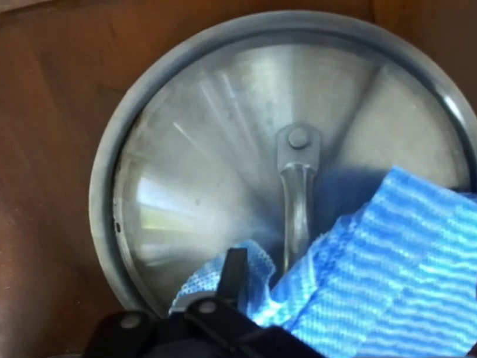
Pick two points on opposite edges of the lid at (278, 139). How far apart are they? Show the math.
Physical span: about 17.4 cm
Edges: (89, 202), (453, 82)
Apparent span = sqrt((453 - 89)^2 + (202 - 82)^2) = 383 px
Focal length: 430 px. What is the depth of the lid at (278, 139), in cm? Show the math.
Distance = focal length * physical span / apparent span = 430 * 17.4 / 383 = 19.5 cm
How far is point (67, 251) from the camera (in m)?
0.222
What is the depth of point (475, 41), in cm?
18.4
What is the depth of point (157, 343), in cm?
10.8
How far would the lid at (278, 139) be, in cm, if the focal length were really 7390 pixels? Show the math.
Distance = focal length * physical span / apparent span = 7390 * 17.4 / 383 = 335.7 cm
